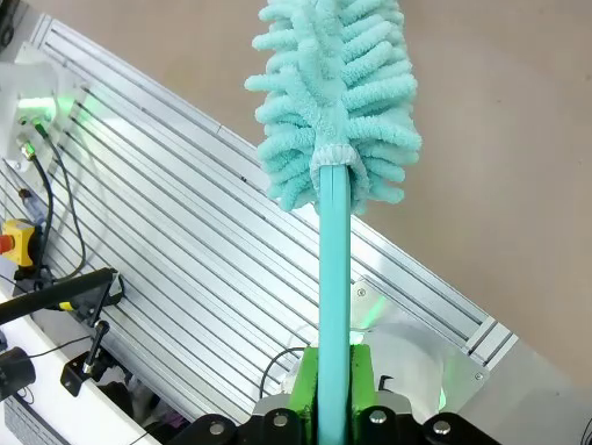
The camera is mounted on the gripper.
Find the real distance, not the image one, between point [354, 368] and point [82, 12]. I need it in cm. My estimate is 59.8cm.
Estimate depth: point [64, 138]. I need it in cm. That's 68.0cm.
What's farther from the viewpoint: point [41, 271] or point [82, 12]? Probably point [41, 271].
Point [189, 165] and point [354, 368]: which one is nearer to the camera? The nearer one is point [354, 368].
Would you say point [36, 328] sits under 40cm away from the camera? no
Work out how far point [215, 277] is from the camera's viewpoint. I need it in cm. The depth is 63.2cm.
